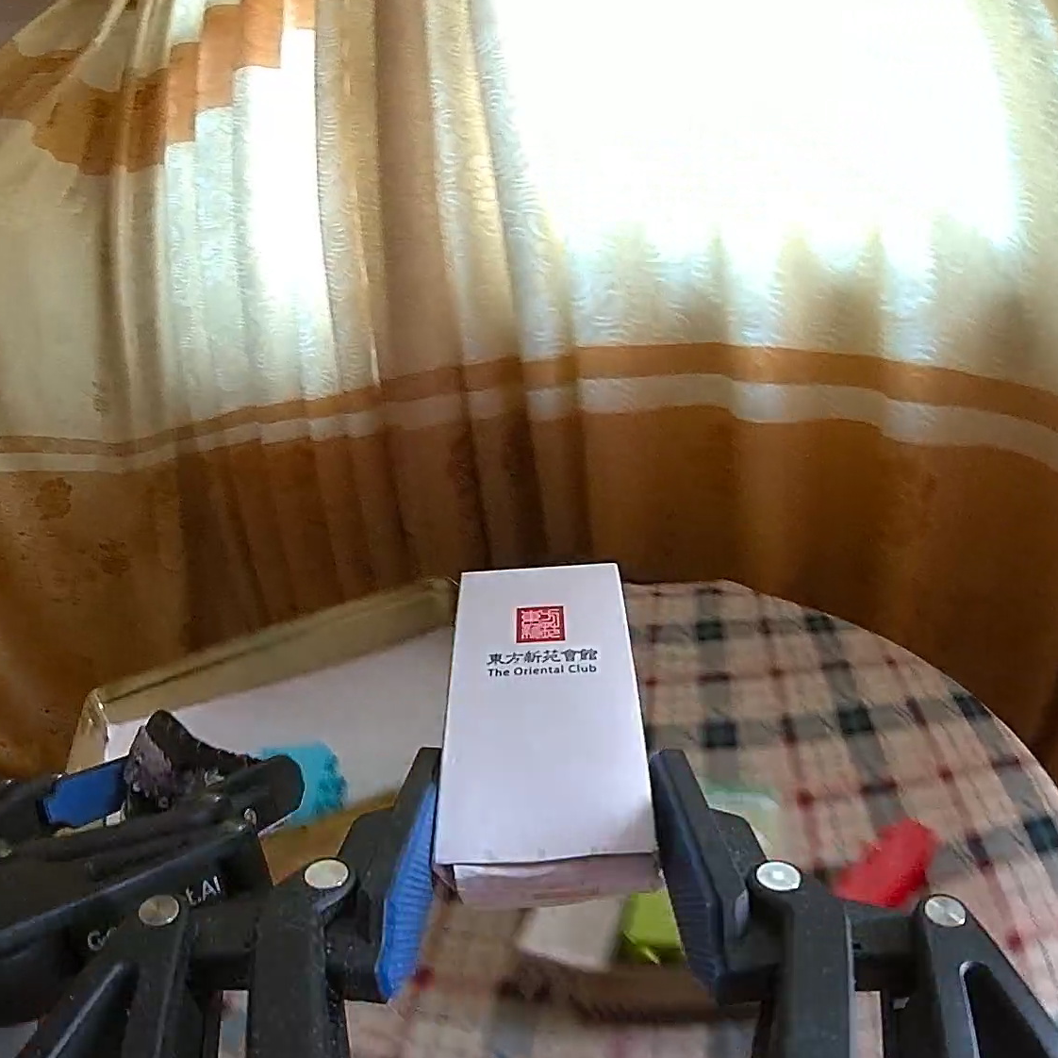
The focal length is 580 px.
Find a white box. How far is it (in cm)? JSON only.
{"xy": [542, 810], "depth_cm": 10.3}
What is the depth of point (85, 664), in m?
0.87
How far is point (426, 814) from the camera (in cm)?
9.8
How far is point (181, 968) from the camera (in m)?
0.05
